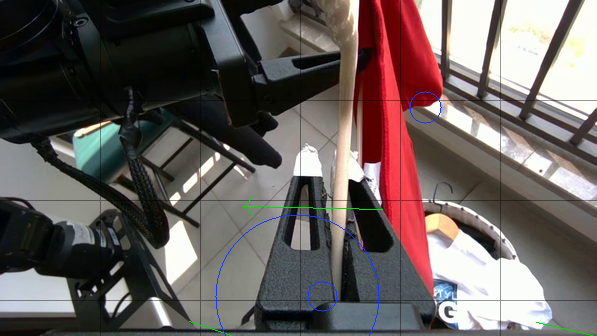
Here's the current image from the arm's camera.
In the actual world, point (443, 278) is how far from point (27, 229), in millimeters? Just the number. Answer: 834
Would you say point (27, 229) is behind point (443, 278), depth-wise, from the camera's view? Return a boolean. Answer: false
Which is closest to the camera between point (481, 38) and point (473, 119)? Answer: point (481, 38)
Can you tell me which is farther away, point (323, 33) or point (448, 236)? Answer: point (323, 33)
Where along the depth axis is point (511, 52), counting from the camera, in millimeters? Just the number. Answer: 779
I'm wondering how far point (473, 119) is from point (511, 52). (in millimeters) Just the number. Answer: 239
